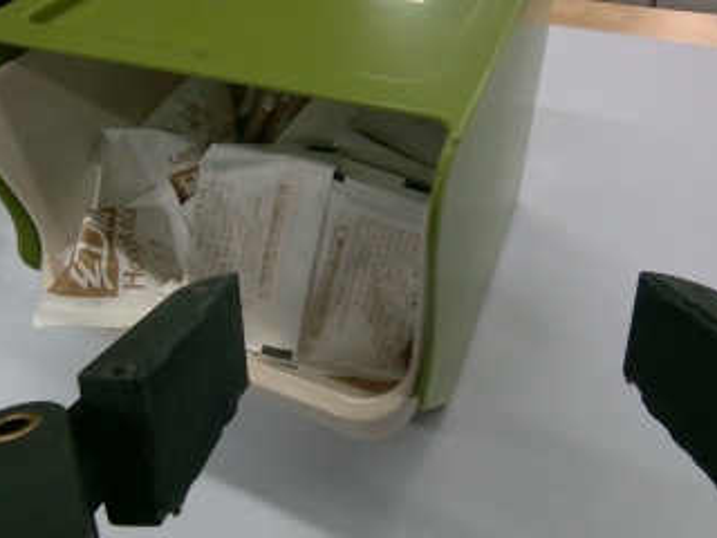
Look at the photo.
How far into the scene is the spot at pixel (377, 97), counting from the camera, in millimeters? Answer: approx. 95 mm
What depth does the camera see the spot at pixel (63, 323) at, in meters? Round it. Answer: approx. 0.15 m
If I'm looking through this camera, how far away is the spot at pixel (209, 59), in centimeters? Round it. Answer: approx. 11 cm
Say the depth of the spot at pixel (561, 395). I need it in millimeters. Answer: approx. 181 mm
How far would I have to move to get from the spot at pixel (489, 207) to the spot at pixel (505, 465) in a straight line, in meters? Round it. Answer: approx. 0.09 m
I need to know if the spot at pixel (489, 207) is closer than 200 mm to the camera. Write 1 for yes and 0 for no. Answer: 1
